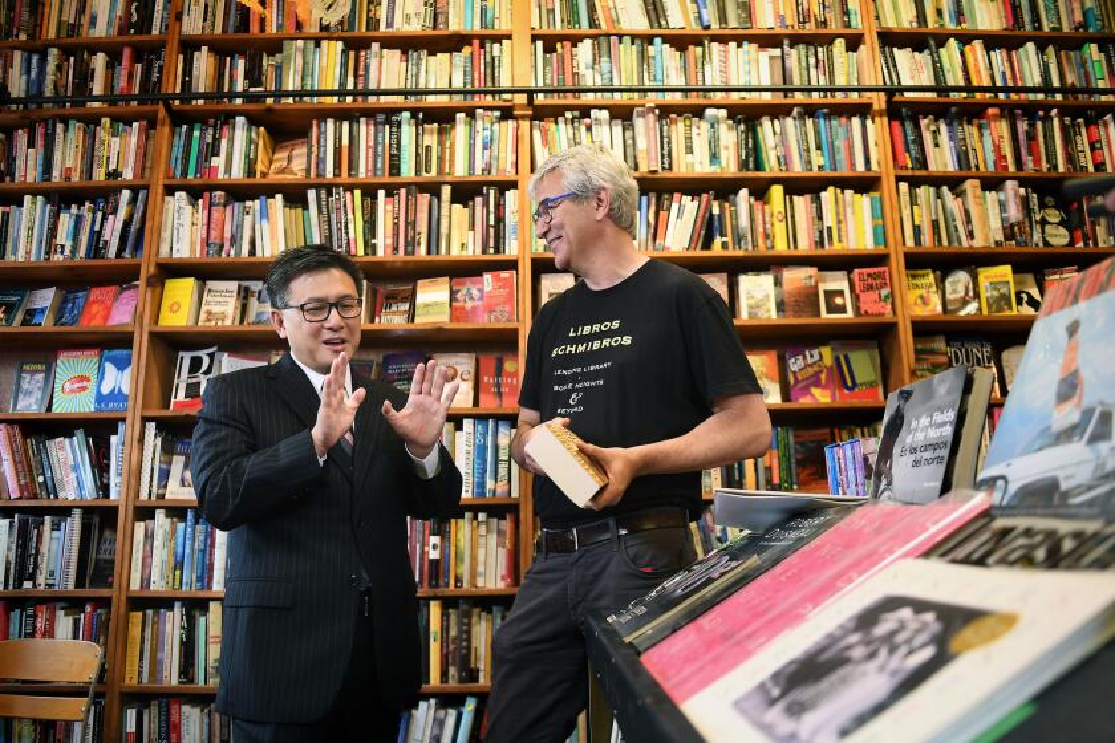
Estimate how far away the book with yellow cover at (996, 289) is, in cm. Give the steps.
Endpoints: (996, 265), (996, 314)
Physical size ≈ 19.8 cm
Size in the image = 314 − 265 = 49 px
Focal length ≈ 750 px
Distance = focal length × physical size / size in the image = 750 × 19.8 / 49 = 303.1 cm
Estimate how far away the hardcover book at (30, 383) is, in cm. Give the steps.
Endpoints: (32, 361), (32, 412)
Physical size ≈ 21.2 cm
Size in the image = 412 − 361 = 51 px
Distance = focal length × physical size / size in the image = 750 × 21.2 / 51 = 311.8 cm
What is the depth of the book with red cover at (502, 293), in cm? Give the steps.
Endpoints: (499, 270), (501, 322)
Physical size ≈ 20.8 cm
Size in the image = √((501 − 499)² + (322 − 270)²) = 52 px
Distance = focal length × physical size / size in the image = 750 × 20.8 / 52 = 300.0 cm
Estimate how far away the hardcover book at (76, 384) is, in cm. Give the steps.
Endpoints: (76, 349), (76, 412)
Physical size ≈ 25.8 cm
Size in the image = 412 − 349 = 63 px
Distance = focal length × physical size / size in the image = 750 × 25.8 / 63 = 307.1 cm
